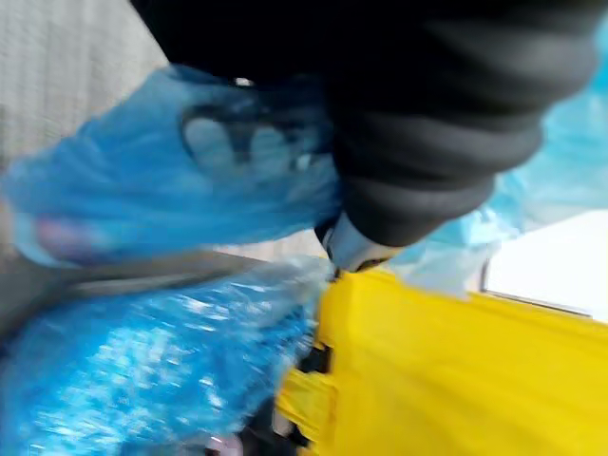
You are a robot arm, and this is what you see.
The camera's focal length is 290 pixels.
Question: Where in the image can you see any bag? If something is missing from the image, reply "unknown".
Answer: [162, 195]

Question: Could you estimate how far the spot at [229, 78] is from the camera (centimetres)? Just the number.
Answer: 7.9

